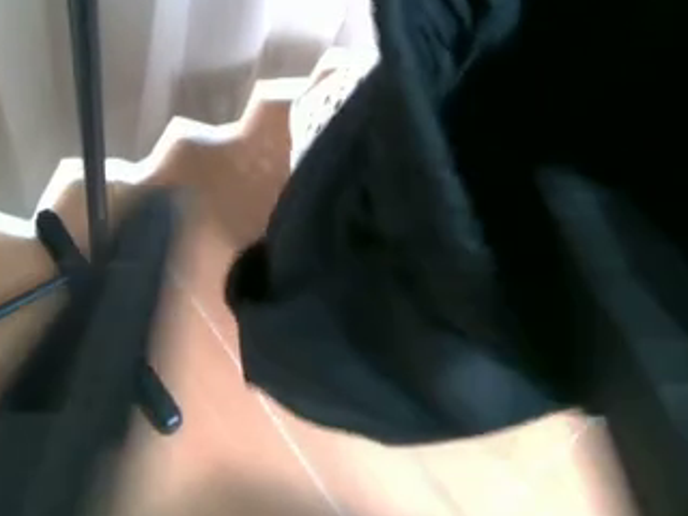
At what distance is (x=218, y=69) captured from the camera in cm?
100.1

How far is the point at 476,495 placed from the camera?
3.658 ft

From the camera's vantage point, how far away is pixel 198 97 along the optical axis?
3.415 feet

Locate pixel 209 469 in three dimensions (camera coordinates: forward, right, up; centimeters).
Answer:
(103.5, -19.9, -31.2)

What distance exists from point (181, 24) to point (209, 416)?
1.890ft

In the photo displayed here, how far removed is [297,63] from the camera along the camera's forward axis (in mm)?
1114

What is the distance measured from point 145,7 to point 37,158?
0.300 m

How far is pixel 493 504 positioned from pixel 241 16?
822 millimetres

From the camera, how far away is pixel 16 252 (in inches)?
43.07

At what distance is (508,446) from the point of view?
1.174 m

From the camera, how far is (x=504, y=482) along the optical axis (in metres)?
1.135

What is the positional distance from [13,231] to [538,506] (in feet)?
3.113

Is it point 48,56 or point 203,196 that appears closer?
point 48,56

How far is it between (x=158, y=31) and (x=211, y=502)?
66.1cm

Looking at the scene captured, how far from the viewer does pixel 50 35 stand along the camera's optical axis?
79.9 centimetres

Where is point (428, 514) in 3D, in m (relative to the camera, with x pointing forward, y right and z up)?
(1.082, 0.127, -0.389)

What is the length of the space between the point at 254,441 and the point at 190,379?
139 mm

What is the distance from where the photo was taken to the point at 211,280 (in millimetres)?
1179

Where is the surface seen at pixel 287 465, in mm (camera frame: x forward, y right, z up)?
(1064, -87, -312)
